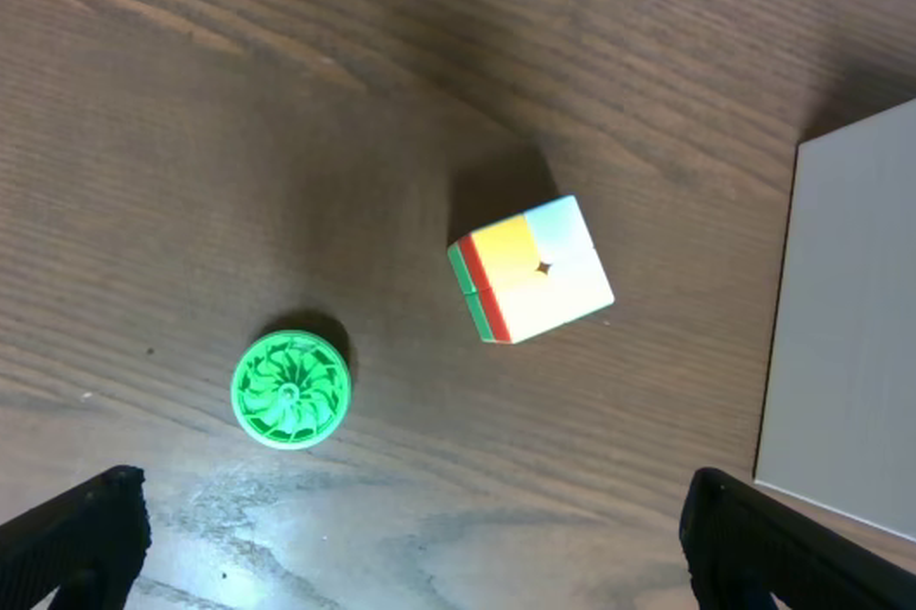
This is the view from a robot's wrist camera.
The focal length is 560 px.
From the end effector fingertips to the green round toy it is 6.1 inches.
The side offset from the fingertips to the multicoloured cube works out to 2.0 inches right.
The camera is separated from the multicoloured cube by 9.1 inches.
